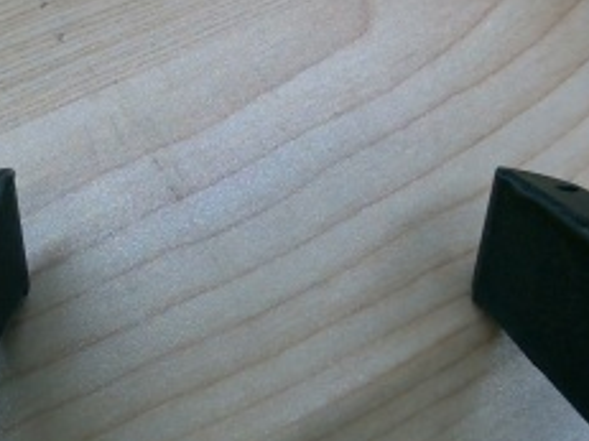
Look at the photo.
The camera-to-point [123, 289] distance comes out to ten centimetres.
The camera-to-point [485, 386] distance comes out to ten centimetres.
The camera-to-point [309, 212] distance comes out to eleven centimetres.
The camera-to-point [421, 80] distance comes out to twelve centimetres.
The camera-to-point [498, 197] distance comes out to nine centimetres.
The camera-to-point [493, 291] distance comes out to ten centimetres.
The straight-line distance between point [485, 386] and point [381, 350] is two centimetres.
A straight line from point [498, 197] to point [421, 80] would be five centimetres long.
